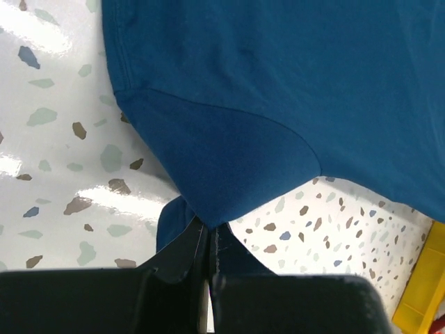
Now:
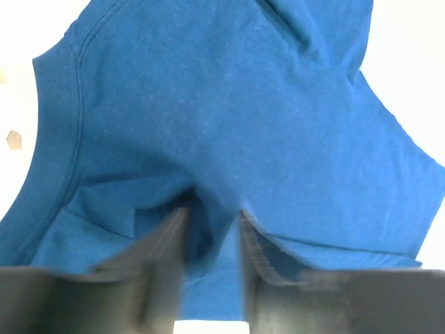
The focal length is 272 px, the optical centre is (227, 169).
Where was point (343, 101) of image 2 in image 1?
out of view
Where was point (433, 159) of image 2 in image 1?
out of view
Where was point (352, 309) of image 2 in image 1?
on the gripper
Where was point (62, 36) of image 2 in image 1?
out of view
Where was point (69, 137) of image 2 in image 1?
out of view
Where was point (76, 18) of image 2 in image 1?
out of view
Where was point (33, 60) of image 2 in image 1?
out of view
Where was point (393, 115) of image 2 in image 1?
out of view
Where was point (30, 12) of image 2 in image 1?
out of view
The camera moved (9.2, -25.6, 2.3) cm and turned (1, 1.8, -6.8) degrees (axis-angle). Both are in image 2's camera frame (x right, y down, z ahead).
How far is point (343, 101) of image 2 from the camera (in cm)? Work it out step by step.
Match in image 1: out of view, so can't triangulate
Estimated depth ≈ 30.2 cm
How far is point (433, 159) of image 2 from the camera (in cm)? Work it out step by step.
Match in image 1: out of view, so can't triangulate
Estimated depth ≈ 44.7 cm
